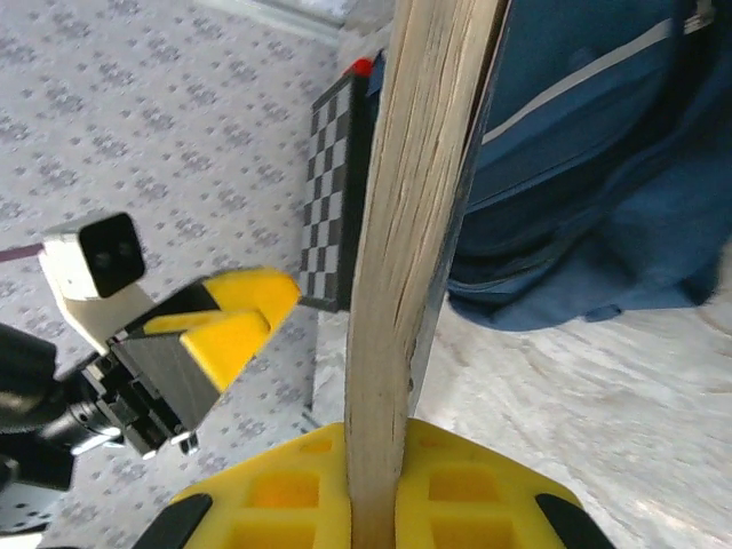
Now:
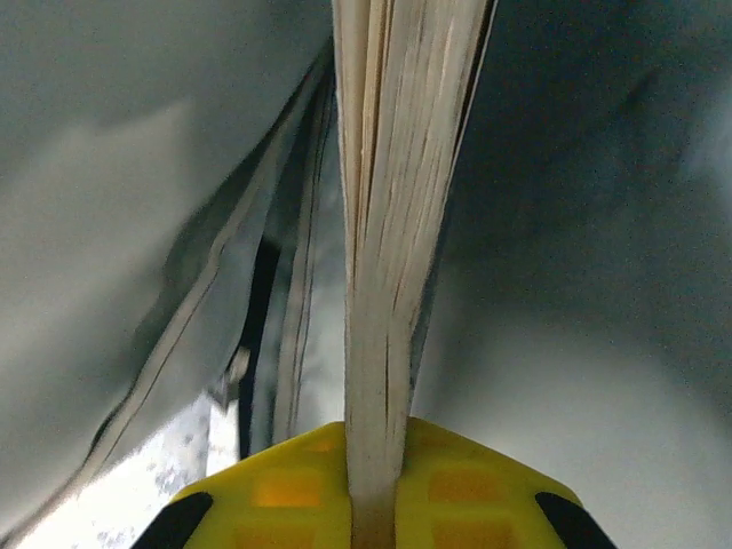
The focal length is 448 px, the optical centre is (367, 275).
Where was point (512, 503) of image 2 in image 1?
on the gripper
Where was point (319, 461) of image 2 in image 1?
on the gripper
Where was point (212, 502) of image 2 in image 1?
on the gripper
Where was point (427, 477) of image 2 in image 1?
on the gripper
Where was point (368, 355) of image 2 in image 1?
moved
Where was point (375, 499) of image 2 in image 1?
on the gripper
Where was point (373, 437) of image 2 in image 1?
moved
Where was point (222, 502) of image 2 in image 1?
on the gripper
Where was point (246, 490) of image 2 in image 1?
on the gripper
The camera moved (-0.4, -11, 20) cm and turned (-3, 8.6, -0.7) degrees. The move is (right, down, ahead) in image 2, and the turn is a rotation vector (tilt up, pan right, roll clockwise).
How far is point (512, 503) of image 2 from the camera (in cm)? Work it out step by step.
In image 1: it moves with the camera, so can't triangulate
Depth ~ 6.0 cm
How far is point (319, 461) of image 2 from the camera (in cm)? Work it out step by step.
In image 1: it moves with the camera, so can't triangulate
Depth ~ 7.3 cm
